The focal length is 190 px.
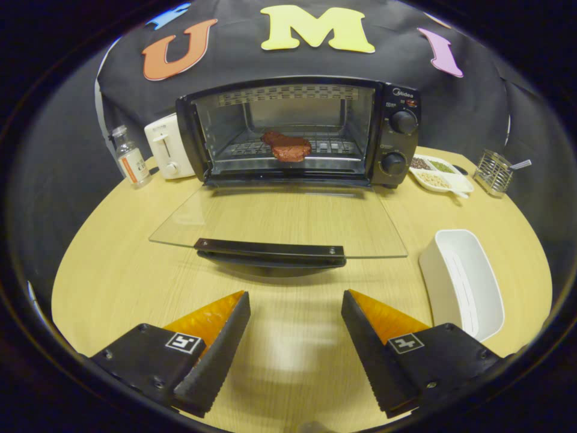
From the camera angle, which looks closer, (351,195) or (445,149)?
(351,195)

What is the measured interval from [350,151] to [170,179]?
1.326 ft

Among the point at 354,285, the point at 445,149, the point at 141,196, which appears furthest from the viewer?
the point at 445,149

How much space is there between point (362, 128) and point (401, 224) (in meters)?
0.182

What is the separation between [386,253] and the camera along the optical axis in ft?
0.649

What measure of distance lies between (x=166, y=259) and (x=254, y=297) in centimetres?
14.1

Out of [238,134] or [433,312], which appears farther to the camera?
[238,134]

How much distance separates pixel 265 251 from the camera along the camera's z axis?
15.6cm

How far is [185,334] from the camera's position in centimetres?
7.3

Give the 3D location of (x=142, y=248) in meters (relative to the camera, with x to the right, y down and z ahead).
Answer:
(-0.233, 0.056, 0.236)

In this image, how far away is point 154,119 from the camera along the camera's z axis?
0.483 metres

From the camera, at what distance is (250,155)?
319 millimetres

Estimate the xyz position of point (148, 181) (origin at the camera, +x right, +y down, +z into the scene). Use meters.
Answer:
(-0.373, -0.105, 0.403)

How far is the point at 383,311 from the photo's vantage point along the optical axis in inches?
3.89

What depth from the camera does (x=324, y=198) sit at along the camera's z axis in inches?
11.58

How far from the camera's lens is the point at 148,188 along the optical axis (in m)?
0.385

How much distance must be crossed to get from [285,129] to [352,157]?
0.228m
